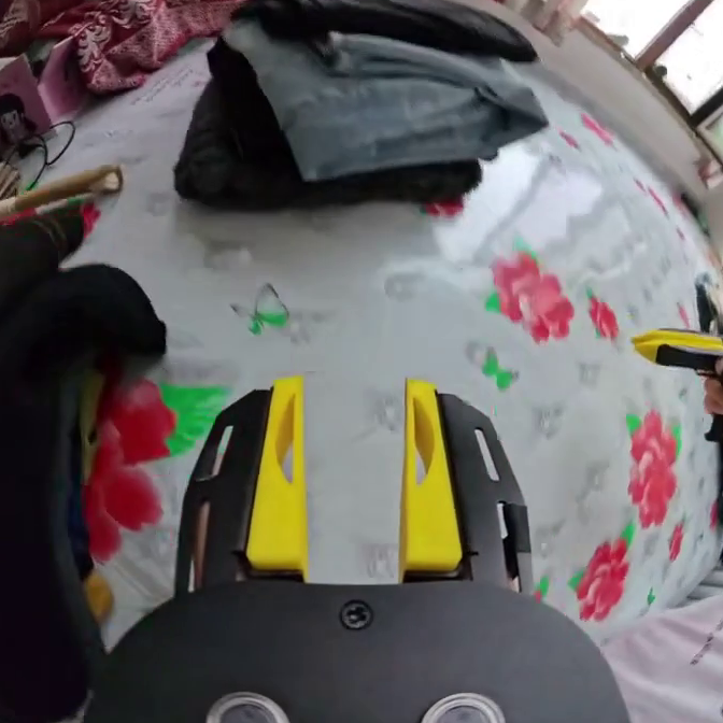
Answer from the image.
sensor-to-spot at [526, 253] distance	44.9 cm
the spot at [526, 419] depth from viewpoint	35.5 cm
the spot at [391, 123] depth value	25.9 cm
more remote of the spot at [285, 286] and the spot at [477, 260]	The spot at [477, 260]
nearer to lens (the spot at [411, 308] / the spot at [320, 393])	The spot at [320, 393]
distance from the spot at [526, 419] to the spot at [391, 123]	38.3 cm
